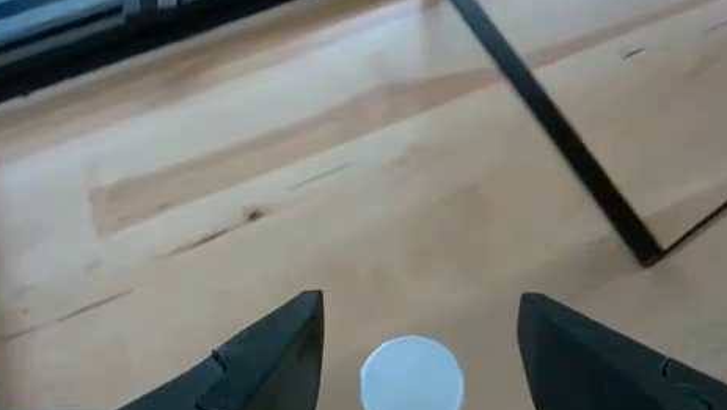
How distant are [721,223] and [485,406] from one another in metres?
0.13

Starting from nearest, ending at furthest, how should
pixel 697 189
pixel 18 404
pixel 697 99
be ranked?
pixel 18 404 → pixel 697 189 → pixel 697 99

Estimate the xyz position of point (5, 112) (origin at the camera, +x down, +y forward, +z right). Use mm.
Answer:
(-45, 256, -174)

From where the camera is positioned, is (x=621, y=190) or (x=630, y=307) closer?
(x=630, y=307)

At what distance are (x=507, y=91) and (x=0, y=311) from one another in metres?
0.24

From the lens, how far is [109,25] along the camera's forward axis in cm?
26.5

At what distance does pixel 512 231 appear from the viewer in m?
0.21

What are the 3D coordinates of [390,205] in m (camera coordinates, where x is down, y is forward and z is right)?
(0.000, 0.222, 0.012)

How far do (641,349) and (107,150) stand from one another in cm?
23.8

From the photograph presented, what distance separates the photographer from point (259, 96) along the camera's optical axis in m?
0.25

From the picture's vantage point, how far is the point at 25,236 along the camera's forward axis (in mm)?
224

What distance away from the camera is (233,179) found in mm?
232

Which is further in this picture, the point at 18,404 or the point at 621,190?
the point at 621,190

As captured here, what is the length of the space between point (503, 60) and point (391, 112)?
6.4cm

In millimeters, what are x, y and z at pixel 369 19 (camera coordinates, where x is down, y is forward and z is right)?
(-97, 272, 4)

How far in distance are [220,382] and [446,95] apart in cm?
20.6

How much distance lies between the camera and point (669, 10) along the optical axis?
0.27m

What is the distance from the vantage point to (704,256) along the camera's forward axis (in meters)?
0.20

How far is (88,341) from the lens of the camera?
0.659 ft

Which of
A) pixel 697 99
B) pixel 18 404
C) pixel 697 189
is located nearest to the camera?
pixel 18 404

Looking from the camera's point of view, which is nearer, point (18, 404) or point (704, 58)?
point (18, 404)

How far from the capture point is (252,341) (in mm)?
79

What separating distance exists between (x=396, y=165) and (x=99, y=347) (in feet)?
0.47
